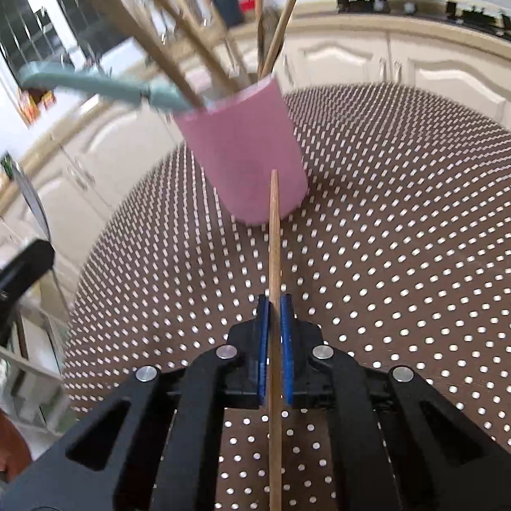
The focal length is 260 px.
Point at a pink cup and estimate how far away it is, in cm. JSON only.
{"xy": [248, 120], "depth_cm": 14.8}
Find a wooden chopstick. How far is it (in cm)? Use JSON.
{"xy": [269, 69], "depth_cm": 14.9}
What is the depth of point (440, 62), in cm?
40.3
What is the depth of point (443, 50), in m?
0.373
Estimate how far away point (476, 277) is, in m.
0.135
